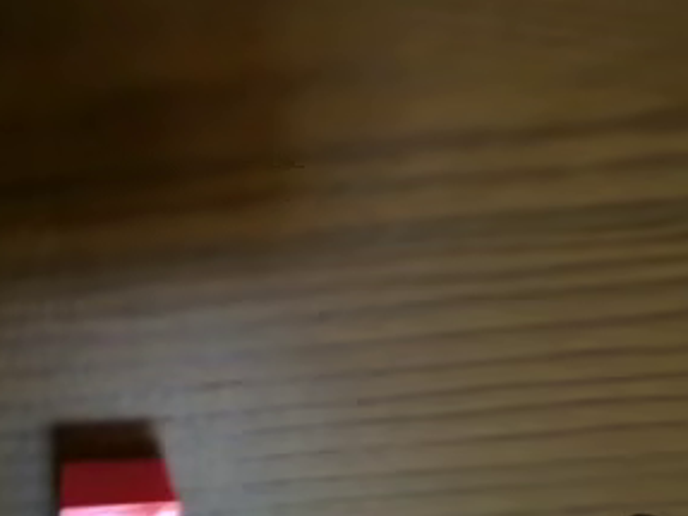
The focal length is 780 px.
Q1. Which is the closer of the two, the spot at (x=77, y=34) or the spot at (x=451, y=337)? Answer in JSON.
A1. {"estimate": "spot at (x=77, y=34)"}

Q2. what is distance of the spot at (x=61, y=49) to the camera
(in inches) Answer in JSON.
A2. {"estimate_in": 6.7}

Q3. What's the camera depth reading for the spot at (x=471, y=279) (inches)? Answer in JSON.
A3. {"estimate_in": 8.3}

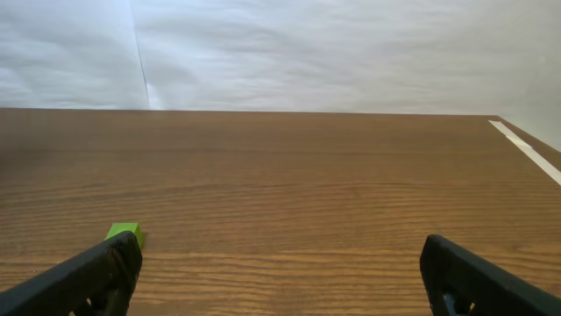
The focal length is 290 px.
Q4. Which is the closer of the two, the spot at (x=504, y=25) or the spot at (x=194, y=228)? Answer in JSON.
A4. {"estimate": "spot at (x=194, y=228)"}

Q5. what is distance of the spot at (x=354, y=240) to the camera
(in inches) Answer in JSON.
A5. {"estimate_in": 12.9}

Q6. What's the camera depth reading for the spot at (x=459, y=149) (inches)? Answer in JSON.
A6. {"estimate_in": 20.2}

